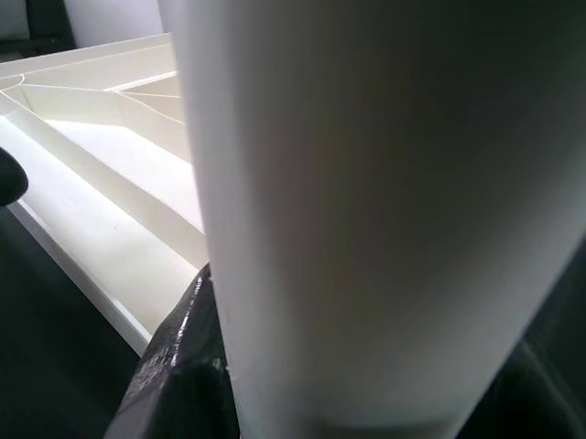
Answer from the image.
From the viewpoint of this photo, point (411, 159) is 44 millimeters away.
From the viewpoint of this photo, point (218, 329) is 62 millimeters away.
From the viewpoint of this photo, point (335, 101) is 43 millimeters away.
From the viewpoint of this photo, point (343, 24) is 39 millimeters away.
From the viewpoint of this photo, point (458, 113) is 42 millimeters away.
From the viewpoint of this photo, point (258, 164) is 49 millimeters away.
